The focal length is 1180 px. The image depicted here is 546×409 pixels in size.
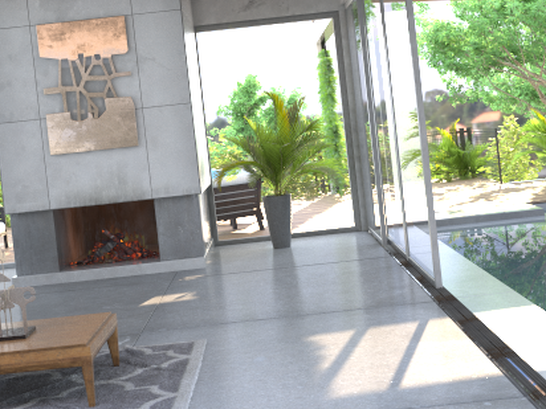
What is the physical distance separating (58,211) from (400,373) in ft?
22.8

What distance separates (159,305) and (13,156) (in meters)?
3.10

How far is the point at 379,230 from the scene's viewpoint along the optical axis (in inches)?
501

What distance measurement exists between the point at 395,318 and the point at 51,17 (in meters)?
5.67

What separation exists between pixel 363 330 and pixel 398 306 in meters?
0.85

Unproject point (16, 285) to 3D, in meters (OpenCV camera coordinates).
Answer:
(-2.65, 0.83, 12.18)

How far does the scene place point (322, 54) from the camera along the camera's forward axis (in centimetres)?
1417

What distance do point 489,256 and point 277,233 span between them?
112 inches

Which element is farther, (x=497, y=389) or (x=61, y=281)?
(x=61, y=281)

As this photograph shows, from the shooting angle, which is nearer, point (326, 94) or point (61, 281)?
point (61, 281)

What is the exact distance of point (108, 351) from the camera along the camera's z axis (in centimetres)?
793

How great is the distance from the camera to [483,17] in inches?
866

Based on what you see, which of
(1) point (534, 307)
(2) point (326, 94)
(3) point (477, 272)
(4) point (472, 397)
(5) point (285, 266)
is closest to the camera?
(4) point (472, 397)

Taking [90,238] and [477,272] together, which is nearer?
[477,272]

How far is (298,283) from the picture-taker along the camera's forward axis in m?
10.3

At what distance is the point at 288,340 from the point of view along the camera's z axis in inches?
302

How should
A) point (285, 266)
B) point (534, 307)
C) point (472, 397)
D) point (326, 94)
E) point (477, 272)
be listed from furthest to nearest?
point (326, 94), point (285, 266), point (477, 272), point (534, 307), point (472, 397)

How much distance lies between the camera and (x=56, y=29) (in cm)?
1196

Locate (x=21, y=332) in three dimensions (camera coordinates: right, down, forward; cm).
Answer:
(-144, 74, 677)

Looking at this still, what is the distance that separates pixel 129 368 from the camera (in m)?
7.28

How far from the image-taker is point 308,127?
13.1 meters

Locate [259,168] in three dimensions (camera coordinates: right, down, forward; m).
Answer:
(-0.16, -0.42, 13.67)

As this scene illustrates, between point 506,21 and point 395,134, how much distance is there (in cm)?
1354
